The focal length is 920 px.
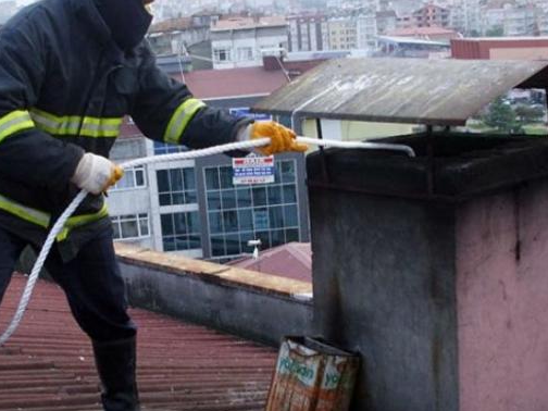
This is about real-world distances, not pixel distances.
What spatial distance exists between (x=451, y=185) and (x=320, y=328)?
2.59 feet

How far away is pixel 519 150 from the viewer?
266 cm

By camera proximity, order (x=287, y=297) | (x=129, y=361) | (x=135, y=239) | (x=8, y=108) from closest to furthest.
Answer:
(x=8, y=108) < (x=129, y=361) < (x=287, y=297) < (x=135, y=239)

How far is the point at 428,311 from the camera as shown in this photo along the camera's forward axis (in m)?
2.61

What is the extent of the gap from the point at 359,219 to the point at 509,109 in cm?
84

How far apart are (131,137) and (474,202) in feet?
67.7

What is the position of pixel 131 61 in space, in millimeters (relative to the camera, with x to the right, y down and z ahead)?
(-447, -451, 2841)

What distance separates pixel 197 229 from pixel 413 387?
2149cm

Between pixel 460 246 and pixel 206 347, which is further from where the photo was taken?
pixel 206 347

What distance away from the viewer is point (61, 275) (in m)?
2.83

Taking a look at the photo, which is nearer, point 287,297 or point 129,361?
point 129,361

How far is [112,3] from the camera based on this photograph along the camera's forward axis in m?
2.66

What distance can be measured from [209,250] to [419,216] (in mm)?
21610

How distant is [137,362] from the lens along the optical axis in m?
3.80

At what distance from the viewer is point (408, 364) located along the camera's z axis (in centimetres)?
271

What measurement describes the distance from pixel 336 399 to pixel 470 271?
628mm

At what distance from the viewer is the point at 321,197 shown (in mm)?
2948

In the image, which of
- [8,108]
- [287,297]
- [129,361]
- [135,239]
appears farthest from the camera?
[135,239]

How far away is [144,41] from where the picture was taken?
9.58ft

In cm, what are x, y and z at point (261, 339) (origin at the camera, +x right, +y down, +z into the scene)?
(-6, 64, 440)

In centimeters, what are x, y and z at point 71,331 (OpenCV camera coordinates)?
(-98, 60, 436)

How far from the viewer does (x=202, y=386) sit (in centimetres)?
353

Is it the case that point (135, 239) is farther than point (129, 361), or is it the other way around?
point (135, 239)
